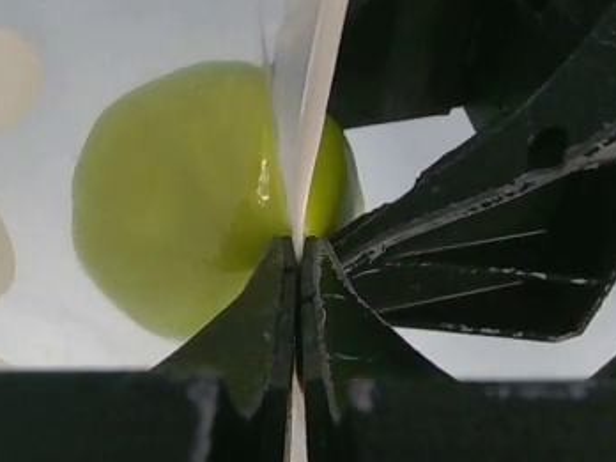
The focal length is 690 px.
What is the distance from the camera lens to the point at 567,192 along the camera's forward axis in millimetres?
165

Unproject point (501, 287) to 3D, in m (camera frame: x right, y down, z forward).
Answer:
(0.049, 0.014, 0.178)

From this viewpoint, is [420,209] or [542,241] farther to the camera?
[542,241]

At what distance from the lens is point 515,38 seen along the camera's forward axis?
192mm

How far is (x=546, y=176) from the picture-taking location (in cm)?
14.1

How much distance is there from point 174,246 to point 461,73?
0.11 m

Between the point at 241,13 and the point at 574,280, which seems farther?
the point at 241,13

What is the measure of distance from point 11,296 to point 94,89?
0.10 metres

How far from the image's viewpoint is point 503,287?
17.8cm

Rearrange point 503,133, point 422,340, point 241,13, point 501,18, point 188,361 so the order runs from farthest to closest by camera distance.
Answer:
point 422,340, point 241,13, point 501,18, point 503,133, point 188,361

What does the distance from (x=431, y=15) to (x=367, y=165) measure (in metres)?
0.21

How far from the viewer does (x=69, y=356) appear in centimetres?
33.4

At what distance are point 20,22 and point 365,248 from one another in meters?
0.23

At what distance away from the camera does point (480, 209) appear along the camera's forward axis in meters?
0.15

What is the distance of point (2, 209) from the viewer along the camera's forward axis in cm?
31.5

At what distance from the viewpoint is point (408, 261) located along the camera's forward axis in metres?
0.17

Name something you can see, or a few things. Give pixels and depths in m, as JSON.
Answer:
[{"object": "pear", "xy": [177, 193], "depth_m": 0.171}]

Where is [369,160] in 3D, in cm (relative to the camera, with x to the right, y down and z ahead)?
(3.6, -4.2, 40.7)
